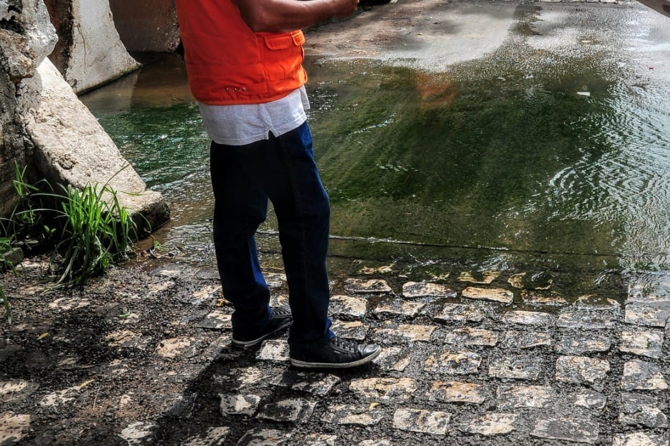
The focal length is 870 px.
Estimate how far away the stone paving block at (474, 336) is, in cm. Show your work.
Edges: (445, 336), (498, 337)
Real size ≈ 20.6 cm
Apparent size = √((498 - 445)² + (337 - 336)²) = 53 px
Depth = focal length · real size / apparent size = 870 · 20.6 / 53 = 338.2 cm
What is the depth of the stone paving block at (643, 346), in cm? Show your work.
Edges: (621, 338), (662, 346)
Real size ≈ 15.8 cm
Apparent size = √((662 - 621)² + (346 - 338)²) = 42 px
Depth = focal length · real size / apparent size = 870 · 15.8 / 42 = 327.3 cm
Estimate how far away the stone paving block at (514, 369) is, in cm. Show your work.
Edges: (489, 366), (540, 368)
Real size ≈ 18.7 cm
Apparent size = √((540 - 489)² + (368 - 366)²) = 51 px
Depth = focal length · real size / apparent size = 870 · 18.7 / 51 = 319.0 cm
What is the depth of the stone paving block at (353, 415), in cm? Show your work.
Edges: (323, 413), (383, 416)
Real size ≈ 20.3 cm
Apparent size = √((383 - 323)² + (416 - 413)²) = 60 px
Depth = focal length · real size / apparent size = 870 · 20.3 / 60 = 294.4 cm
